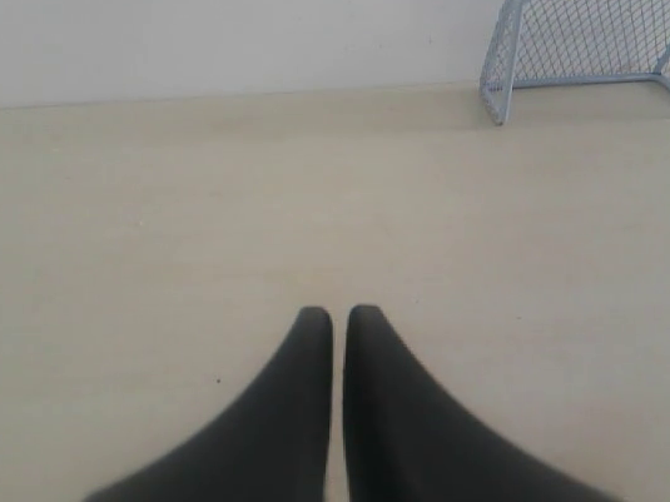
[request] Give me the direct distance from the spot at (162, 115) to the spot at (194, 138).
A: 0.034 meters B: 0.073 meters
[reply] B: 0.073 meters
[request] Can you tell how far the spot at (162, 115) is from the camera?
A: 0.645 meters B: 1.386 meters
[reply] A: 0.645 meters
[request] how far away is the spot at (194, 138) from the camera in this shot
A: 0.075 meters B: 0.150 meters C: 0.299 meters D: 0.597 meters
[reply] D: 0.597 meters
